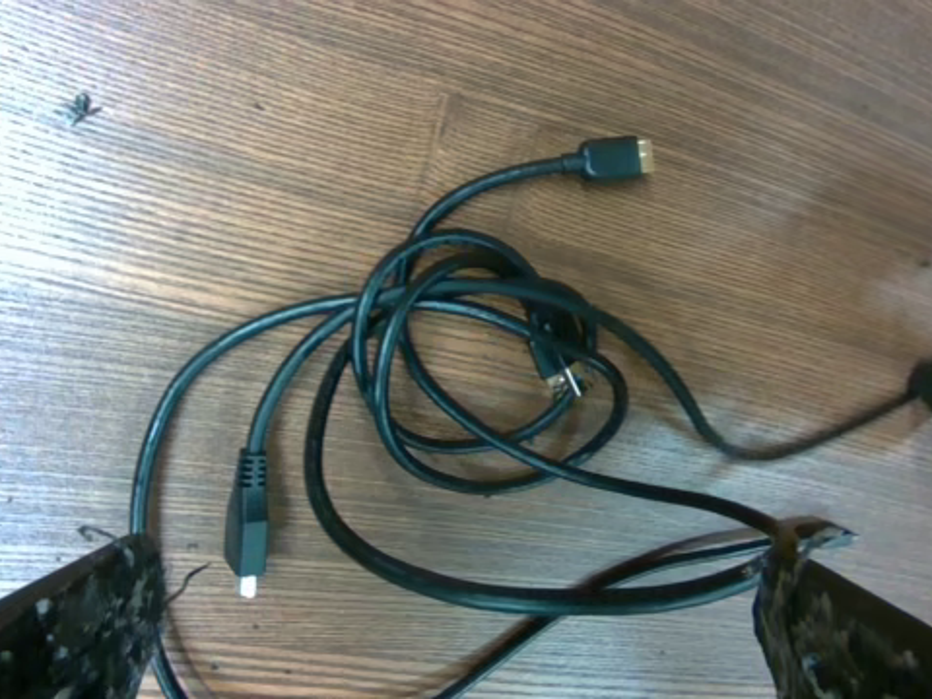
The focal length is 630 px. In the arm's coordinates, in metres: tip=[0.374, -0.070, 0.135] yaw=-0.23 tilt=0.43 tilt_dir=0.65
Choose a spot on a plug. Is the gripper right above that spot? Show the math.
Plug: at (245, 552)
Where the gripper would land: (358, 395)
Gap right in the image ≈ -0.041 m
Gap up in the image ≈ -0.055 m
Image right, in the arm's axes = (cos(yaw), sin(yaw)) = (cos(-0.23), sin(-0.23)) = (0.974, -0.228)
Image up, in the arm's axes = (-sin(yaw), cos(yaw)) = (0.228, 0.974)
Move = gap right × image right + gap up × image up = -0.041 × (0.974, -0.228) + (-0.055) × (0.228, 0.974) = (-0.052, -0.044) m
Goal = tip + move = (0.374, -0.070) + (-0.052, -0.044) = (0.322, -0.114) m
Length of the move = √((-0.052)² + (-0.044)²) = 0.068 m
Lined up (within 0.02 m)? 0.068 ≥ 0.02, so no
